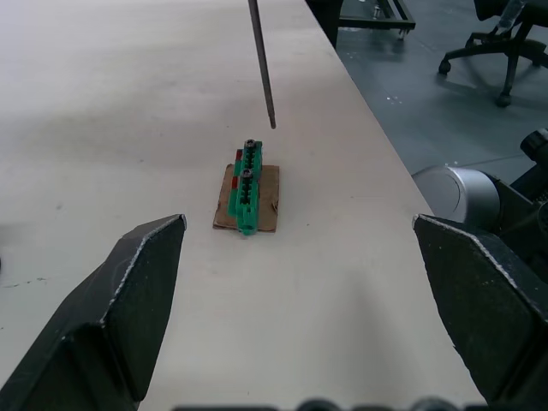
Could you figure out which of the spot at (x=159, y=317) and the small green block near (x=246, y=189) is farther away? small green block near (x=246, y=189)
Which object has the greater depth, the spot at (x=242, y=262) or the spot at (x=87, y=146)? spot at (x=87, y=146)
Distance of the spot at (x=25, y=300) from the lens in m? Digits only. 0.124
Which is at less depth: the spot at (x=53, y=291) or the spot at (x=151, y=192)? spot at (x=53, y=291)
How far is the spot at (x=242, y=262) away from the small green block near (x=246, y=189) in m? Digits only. 0.032
